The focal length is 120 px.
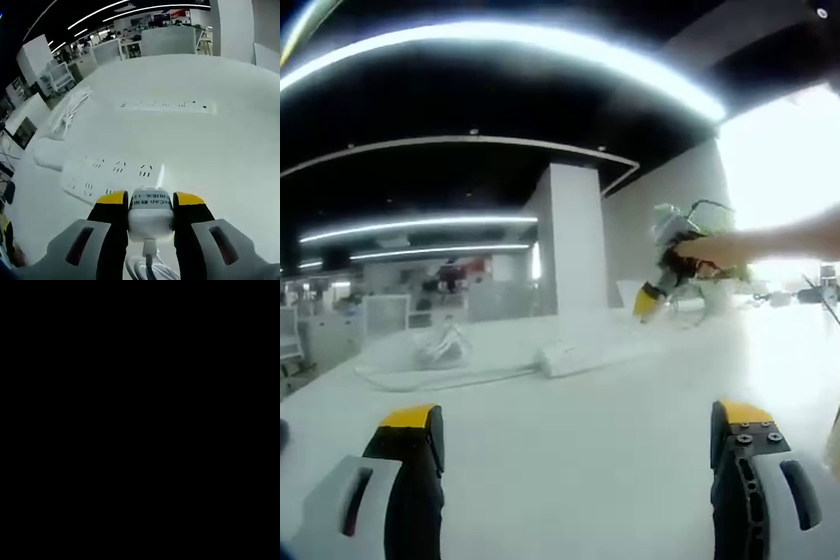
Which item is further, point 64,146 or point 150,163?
point 64,146

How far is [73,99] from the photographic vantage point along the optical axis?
1.265 ft

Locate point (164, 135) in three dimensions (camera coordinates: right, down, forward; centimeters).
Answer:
(5.0, -1.0, 25.0)

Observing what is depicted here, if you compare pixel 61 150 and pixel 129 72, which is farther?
pixel 129 72

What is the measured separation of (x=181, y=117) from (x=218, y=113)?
0.094 metres

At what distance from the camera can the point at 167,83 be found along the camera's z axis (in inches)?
14.93

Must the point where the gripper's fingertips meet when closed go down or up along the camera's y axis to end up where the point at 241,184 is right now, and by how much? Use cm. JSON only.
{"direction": "down", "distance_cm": 2.2}

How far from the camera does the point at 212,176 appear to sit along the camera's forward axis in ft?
0.566

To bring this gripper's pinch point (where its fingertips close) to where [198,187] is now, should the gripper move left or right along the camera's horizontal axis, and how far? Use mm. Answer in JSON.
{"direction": "right", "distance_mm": 69}

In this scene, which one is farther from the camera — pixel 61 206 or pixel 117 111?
pixel 117 111

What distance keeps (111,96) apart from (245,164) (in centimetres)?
43.6

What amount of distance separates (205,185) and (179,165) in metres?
0.057

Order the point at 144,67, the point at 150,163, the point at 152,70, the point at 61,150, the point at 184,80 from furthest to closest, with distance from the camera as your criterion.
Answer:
the point at 144,67 → the point at 152,70 → the point at 184,80 → the point at 61,150 → the point at 150,163

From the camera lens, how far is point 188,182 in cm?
17.9

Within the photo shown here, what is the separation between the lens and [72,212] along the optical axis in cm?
18.9

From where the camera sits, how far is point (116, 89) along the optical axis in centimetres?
43.4

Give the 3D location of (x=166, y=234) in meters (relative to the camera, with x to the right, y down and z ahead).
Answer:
(0.018, 0.072, 0.072)

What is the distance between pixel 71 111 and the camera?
37.9cm

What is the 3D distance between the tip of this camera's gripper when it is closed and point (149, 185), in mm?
41

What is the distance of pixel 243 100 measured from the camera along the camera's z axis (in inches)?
10.13

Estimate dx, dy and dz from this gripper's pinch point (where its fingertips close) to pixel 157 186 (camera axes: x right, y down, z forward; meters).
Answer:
(0.001, 0.010, 0.035)

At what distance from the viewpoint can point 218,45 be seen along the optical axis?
5.172ft

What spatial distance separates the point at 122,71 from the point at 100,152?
0.477m

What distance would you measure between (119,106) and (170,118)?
162mm

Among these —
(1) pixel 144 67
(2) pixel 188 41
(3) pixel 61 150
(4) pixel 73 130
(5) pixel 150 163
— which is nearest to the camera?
(5) pixel 150 163

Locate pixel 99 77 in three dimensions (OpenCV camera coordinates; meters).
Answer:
(-0.239, -0.348, 0.606)

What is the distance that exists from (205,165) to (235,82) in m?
0.383
